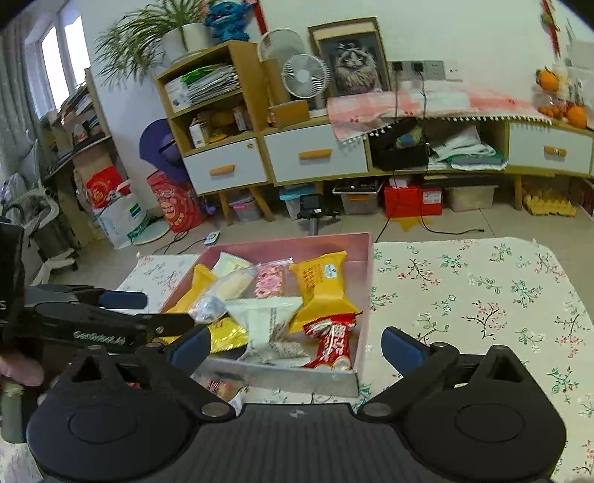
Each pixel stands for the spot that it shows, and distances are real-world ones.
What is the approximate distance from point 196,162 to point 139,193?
0.787 m

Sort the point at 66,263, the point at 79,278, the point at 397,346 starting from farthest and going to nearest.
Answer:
the point at 66,263
the point at 79,278
the point at 397,346

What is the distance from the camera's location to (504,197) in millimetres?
964

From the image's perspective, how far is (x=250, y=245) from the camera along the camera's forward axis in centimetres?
40.0

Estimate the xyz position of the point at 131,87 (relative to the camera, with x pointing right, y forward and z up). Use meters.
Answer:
(-0.969, 1.142, 1.018)

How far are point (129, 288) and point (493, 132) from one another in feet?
4.011

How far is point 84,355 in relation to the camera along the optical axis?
0.221 feet

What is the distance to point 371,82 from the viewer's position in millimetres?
942

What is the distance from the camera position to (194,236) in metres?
1.327

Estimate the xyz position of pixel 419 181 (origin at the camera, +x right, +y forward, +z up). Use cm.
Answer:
(46.0, 95.0, 31.1)

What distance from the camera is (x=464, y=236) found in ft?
2.784

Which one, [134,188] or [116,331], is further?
[134,188]

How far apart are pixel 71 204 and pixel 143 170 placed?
33.39 inches

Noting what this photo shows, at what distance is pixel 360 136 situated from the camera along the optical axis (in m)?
0.870

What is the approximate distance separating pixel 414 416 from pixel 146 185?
6.266 feet

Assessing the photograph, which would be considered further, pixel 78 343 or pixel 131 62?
pixel 131 62

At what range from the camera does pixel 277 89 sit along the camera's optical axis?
0.942 metres

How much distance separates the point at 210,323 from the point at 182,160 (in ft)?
3.719

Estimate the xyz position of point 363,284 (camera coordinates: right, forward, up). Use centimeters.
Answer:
(8.0, 33.2, -2.6)

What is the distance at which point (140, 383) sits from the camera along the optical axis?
0.234 ft

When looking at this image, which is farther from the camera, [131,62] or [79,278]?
[79,278]

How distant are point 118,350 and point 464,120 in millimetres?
1065

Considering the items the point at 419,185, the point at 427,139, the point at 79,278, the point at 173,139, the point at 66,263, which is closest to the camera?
the point at 427,139
